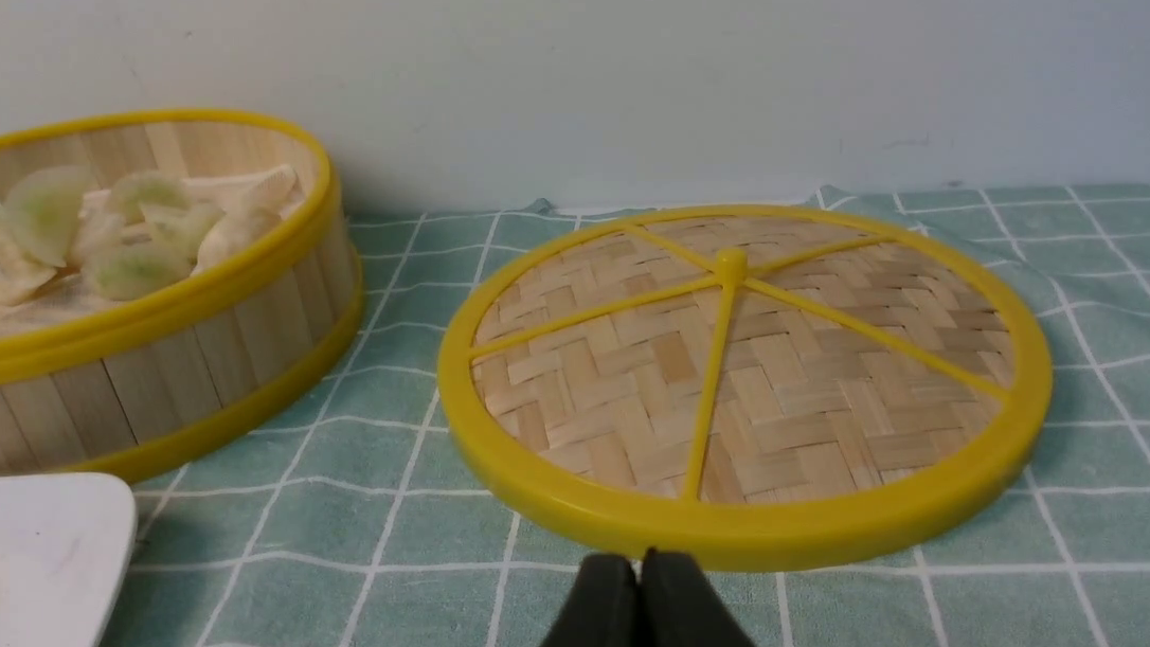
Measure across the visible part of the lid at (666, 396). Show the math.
Physical size ≈ 24.4 cm
Endpoints: (461, 444), (1028, 313)
Apparent size = √((1028 - 461)² + (444 - 313)²) = 582 px
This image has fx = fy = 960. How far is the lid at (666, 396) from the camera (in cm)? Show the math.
Distance from the camera = focal length × physical size / apparent size = 960 × 24.4 / 582 = 40.2 cm
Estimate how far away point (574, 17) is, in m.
0.517
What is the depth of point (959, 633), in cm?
29.9
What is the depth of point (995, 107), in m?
0.533
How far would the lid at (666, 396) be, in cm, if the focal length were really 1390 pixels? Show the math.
Distance from the camera = focal length × physical size / apparent size = 1390 × 24.4 / 582 = 58.3 cm
